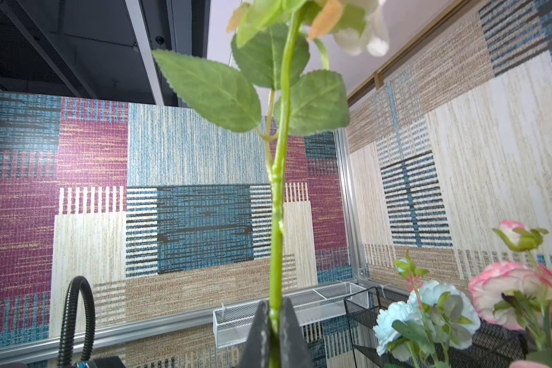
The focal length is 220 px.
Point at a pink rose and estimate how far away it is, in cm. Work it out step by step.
Position in the image: (506, 277)
Edge pixels: (489, 322), (513, 261)
Apparent size = sqrt((513 - 489)^2 + (322 - 261)^2) = 66 px
Physical size ≈ 7.3 cm
Distance from the camera = focal length * physical size / apparent size = 220 * 7.3 / 66 = 24.3 cm
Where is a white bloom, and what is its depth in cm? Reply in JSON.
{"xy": [377, 50], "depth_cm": 9.7}
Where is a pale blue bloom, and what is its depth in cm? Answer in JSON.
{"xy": [401, 311], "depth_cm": 28.2}
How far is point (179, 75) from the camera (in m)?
0.076
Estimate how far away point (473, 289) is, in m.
0.246
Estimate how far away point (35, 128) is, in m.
0.510
